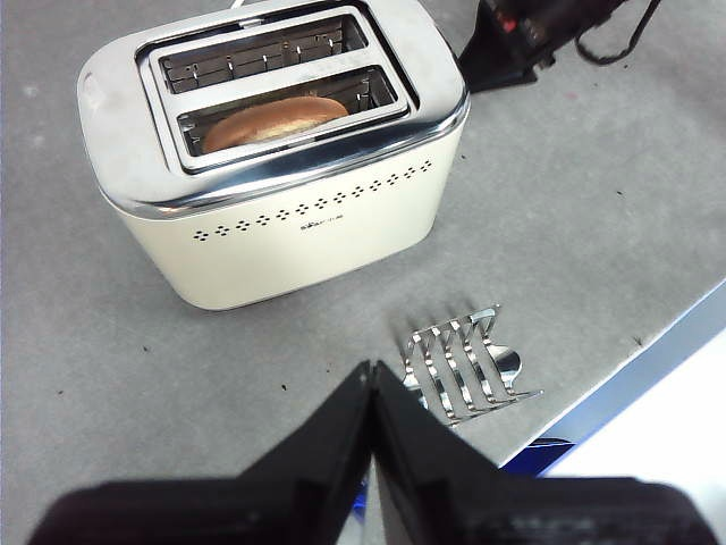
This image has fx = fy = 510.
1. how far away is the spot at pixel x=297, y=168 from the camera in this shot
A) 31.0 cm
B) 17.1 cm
A
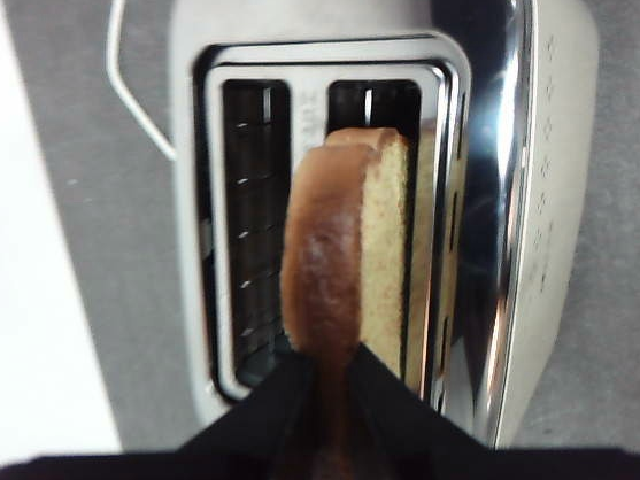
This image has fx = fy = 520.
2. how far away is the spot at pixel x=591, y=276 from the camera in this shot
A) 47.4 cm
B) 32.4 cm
B
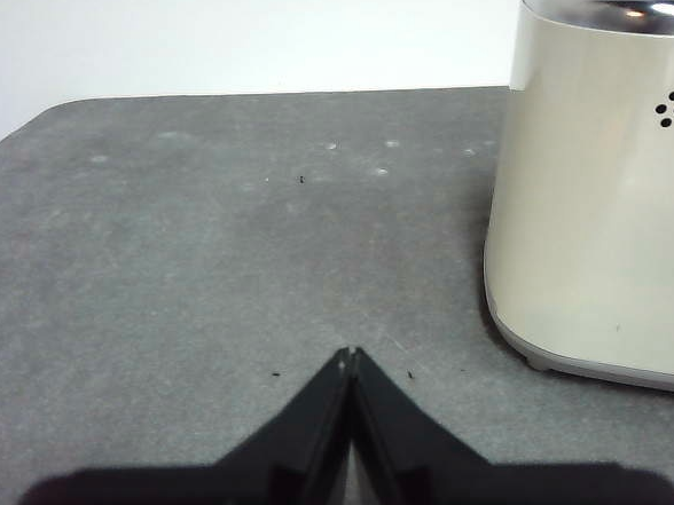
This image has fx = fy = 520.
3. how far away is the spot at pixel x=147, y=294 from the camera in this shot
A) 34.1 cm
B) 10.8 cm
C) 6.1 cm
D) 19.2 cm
A
